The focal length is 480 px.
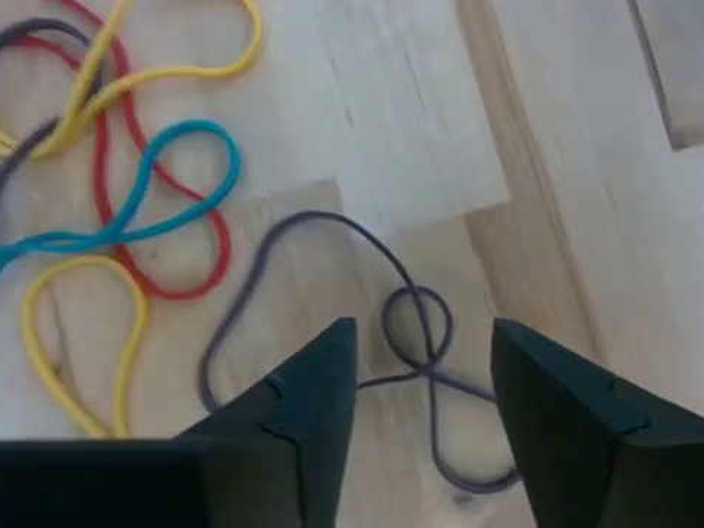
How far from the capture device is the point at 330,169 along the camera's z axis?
13.1cm

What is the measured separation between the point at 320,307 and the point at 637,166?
0.092 m

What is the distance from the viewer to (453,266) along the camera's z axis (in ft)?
0.413

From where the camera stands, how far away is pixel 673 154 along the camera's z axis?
0.118 m

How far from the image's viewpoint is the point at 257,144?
0.438ft

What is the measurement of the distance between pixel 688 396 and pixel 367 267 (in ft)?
0.297

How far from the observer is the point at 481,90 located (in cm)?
12.5

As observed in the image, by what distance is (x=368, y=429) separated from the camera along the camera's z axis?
0.424 feet

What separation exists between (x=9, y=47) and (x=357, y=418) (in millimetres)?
145

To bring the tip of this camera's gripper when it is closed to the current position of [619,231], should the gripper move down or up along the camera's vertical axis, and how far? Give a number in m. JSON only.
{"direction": "up", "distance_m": 0.027}

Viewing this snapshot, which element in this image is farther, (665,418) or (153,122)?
(153,122)

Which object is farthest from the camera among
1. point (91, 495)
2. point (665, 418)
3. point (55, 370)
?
point (55, 370)

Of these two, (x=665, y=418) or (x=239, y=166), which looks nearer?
(x=665, y=418)

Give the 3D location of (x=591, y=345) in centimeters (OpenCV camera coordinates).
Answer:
(6.3, 2.1, 12.1)

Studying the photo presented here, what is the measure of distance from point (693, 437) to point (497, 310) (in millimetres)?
69

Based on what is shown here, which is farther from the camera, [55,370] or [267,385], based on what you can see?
[55,370]

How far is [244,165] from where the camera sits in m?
0.134

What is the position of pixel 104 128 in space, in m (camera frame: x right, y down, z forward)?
(-0.069, -0.038, 0.139)

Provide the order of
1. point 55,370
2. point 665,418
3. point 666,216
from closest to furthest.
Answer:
1. point 665,418
2. point 666,216
3. point 55,370

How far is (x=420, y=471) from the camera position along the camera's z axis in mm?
127

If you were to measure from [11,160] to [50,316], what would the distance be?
0.046 meters

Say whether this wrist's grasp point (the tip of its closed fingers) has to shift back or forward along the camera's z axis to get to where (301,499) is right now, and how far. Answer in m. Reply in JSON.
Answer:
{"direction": "back", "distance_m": 0.048}

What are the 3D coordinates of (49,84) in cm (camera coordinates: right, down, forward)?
(-8.6, -5.1, 14.2)

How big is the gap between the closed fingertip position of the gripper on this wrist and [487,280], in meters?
0.027

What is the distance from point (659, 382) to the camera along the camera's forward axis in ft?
0.388

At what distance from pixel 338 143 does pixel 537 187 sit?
0.055 meters

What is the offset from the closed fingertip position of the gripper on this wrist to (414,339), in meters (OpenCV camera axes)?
(-0.002, 0.002, 0.019)
